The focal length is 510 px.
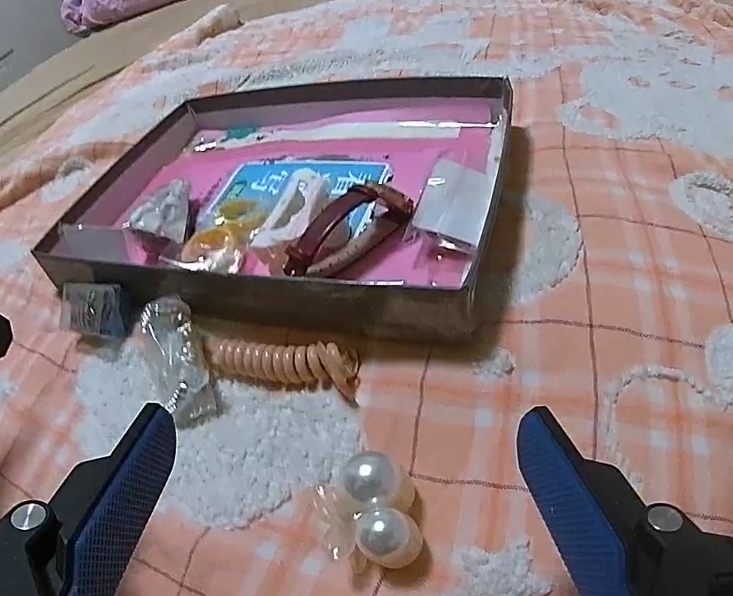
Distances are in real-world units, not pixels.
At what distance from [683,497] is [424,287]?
0.456ft

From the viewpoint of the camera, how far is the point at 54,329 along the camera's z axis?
0.30m

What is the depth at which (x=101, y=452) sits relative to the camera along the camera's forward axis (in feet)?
0.76

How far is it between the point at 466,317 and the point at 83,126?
24.64 inches

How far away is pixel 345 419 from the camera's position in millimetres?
225

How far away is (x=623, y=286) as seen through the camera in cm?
22.9

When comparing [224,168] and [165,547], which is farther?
[224,168]

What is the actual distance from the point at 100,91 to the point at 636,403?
0.85m

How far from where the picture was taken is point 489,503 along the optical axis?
0.18 metres

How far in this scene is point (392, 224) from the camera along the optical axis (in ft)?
0.97

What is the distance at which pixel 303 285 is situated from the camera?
229mm

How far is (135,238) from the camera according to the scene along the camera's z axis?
307 mm

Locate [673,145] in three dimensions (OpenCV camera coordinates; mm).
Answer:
(223, -107, 306)

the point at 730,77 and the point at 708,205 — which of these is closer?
the point at 708,205

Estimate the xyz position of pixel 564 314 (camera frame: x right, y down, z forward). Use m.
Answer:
(0.094, 0.008, 0.228)

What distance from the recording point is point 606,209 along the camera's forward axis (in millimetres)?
270

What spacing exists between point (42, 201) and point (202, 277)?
34.8cm

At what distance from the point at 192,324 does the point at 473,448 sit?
0.17 meters

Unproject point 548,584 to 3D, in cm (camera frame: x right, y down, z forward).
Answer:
(6.5, 10.2, 15.1)

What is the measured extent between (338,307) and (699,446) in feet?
0.57

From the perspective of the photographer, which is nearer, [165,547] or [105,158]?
[165,547]

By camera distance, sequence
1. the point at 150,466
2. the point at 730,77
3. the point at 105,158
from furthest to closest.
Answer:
the point at 105,158 > the point at 730,77 > the point at 150,466

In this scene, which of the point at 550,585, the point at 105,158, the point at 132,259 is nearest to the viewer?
the point at 550,585
